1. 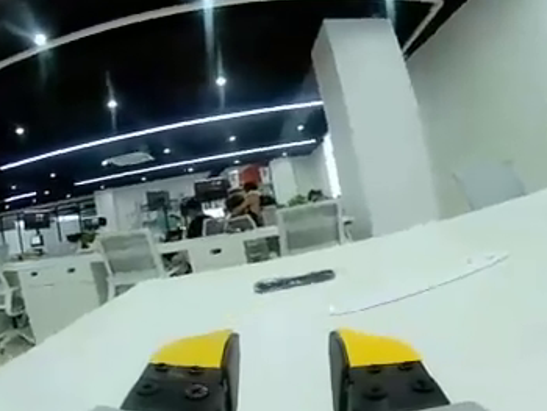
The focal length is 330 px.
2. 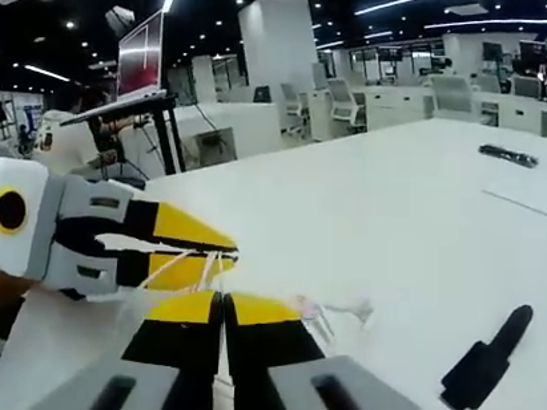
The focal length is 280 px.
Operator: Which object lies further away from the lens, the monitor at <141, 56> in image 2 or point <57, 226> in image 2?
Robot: the monitor at <141, 56> in image 2
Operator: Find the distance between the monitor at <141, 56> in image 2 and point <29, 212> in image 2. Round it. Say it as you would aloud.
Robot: seventy-eight centimetres
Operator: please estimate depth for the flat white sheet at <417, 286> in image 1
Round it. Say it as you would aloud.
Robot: forty-one centimetres
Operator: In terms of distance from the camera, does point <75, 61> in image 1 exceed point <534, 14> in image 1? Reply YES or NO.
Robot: YES
